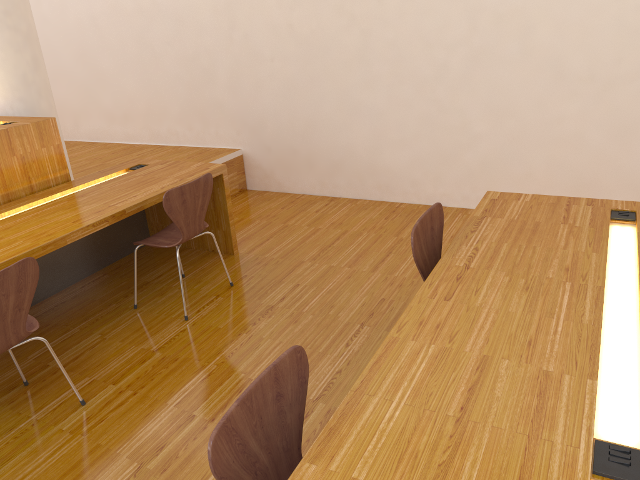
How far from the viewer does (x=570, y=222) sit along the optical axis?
2.18m

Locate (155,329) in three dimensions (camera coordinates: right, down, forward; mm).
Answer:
(-842, 459, 2834)

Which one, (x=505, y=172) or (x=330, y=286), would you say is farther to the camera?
(x=505, y=172)

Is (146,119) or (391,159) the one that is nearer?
(391,159)

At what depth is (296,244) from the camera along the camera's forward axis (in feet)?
12.3

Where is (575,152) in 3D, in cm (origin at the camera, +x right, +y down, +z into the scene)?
(170, -58, 368)

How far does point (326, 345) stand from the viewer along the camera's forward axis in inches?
102

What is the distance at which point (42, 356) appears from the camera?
8.78 feet

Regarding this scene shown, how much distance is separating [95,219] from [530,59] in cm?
283

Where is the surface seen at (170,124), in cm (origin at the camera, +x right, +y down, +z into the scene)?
(-139, -108, 517)

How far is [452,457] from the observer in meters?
1.10

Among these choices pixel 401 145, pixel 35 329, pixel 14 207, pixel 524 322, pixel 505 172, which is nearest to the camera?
pixel 524 322

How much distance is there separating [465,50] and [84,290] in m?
2.91

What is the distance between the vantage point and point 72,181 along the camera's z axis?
3336mm

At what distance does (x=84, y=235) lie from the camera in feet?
8.42

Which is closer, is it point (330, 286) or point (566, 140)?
point (330, 286)

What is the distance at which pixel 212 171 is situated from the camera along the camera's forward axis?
3.35 m

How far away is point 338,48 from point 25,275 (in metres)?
2.92

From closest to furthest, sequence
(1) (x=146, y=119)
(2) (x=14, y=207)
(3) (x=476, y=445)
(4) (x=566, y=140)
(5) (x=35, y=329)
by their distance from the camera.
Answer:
1. (3) (x=476, y=445)
2. (5) (x=35, y=329)
3. (2) (x=14, y=207)
4. (4) (x=566, y=140)
5. (1) (x=146, y=119)

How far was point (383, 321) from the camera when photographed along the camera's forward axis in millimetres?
2746

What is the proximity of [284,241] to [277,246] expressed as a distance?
90mm

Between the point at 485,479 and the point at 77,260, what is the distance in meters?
3.01

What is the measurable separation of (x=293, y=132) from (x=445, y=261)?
9.58 feet
